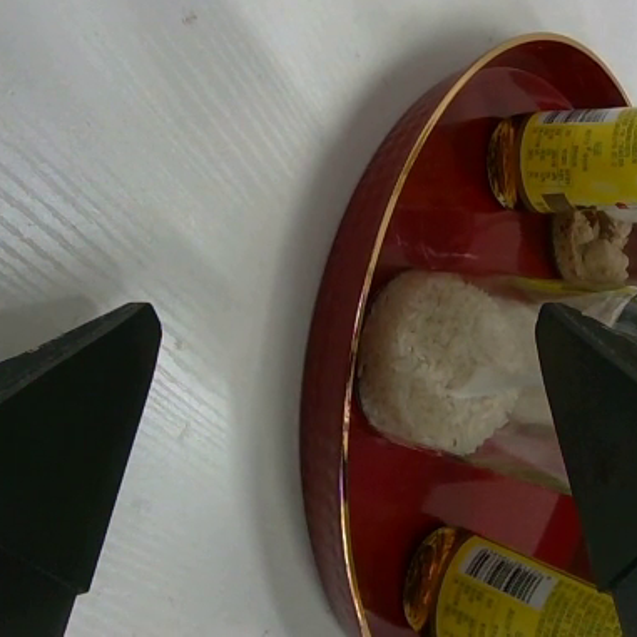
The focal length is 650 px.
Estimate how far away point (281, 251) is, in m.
0.201
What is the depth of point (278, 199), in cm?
20.0
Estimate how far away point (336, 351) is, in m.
0.194
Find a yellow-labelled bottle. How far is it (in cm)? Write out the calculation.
Location: (468, 587)
Endpoints: (407, 581), (580, 581)
Size in pixels = 580 - 407 = 173 px
Actual size ≈ 6.4 cm
Depth = focal length · actual size / size in pixels = 650 · 6.4 / 173 = 24.0 cm
